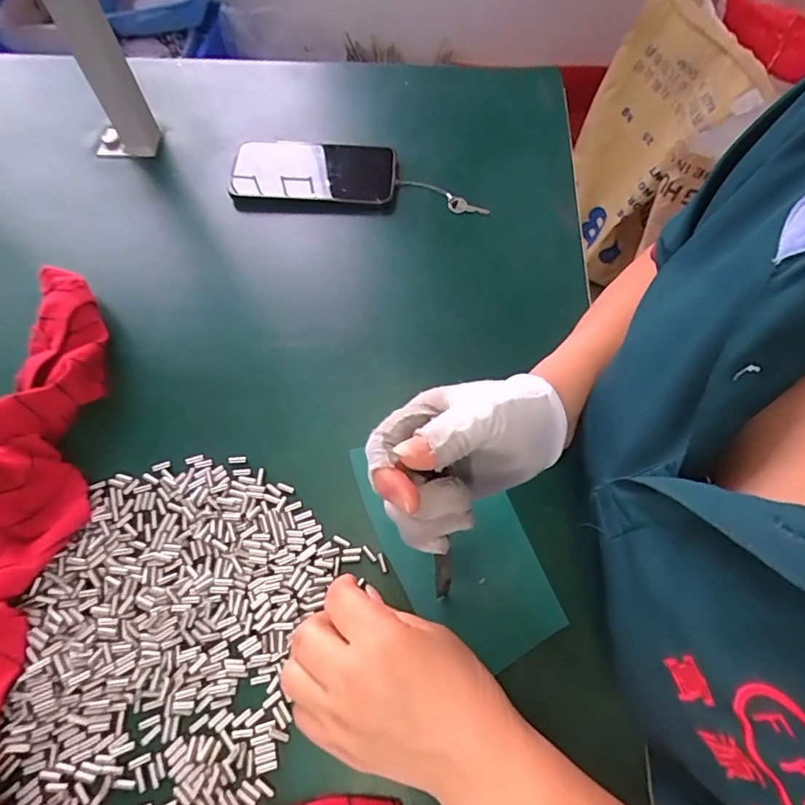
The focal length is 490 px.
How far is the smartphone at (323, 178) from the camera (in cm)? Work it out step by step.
Opposite edges: (232, 167), (396, 177)
Real size parallel to the image plane ≈ 16.2 cm
Size in the image = √((396 − 232)² + (177 − 167)²) = 164 px
Depth = focal length × real size ÷ size in the image = 490 × 16.2 ÷ 164 = 48.4 cm
